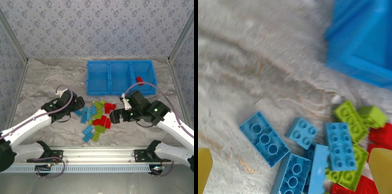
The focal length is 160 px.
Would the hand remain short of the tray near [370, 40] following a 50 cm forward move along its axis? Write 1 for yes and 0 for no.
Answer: 0
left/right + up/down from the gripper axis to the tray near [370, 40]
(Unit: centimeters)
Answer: 15.4 cm to the right and 4.0 cm up
